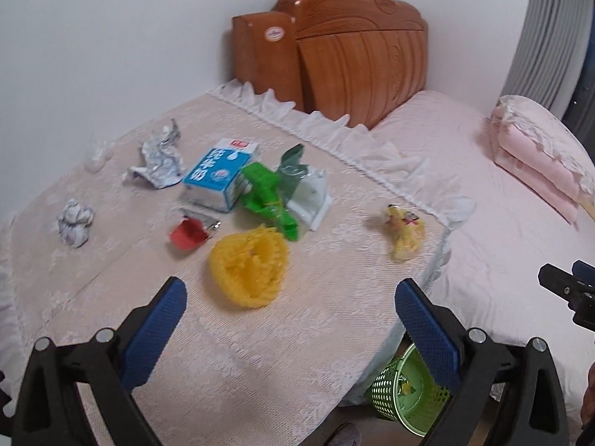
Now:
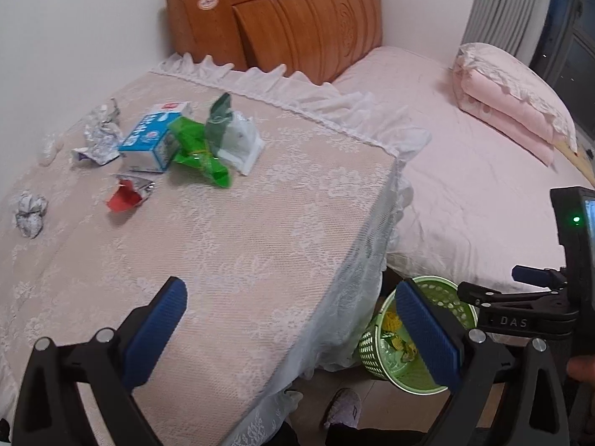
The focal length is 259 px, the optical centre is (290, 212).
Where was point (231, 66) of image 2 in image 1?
[293, 105]
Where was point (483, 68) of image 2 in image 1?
[521, 124]
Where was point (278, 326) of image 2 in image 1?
[336, 376]
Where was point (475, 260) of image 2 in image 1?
[493, 316]
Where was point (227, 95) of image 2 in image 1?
[299, 146]
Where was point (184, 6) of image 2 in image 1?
[251, 33]
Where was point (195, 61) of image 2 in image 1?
[257, 93]
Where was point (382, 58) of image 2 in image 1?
[425, 103]
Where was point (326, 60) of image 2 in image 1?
[375, 102]
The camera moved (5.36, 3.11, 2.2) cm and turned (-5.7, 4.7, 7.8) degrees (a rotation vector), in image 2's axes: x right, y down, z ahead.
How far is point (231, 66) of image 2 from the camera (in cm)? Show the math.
Match in image 1: (293, 105)
Lens distortion: too large to triangulate
Depth by eye ~ 46.7 cm
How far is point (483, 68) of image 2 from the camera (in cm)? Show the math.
Match in image 1: (521, 124)
Lens distortion: too large to triangulate
Depth by eye ~ 78.2 cm
